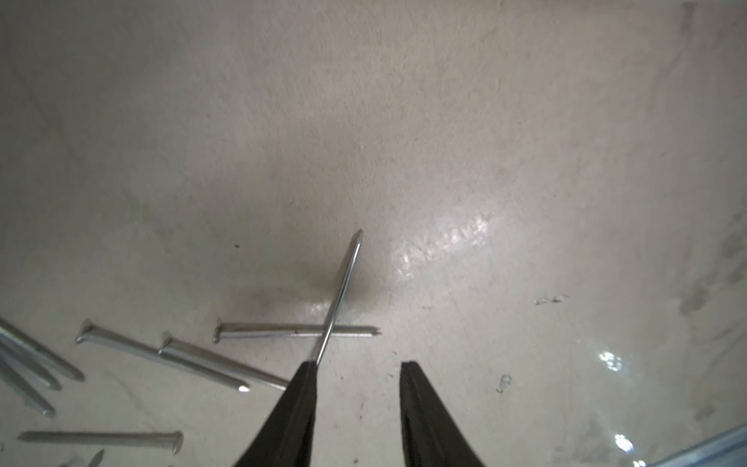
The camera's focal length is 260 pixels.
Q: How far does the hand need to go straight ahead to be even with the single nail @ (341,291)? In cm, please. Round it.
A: Along the tool axis, the single nail @ (341,291) sits beyond the tool tip by 3 centimeters.
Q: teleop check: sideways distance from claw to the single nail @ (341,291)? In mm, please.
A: The side-to-side move that centers the gripper on the single nail @ (341,291) is 11 millimeters left.
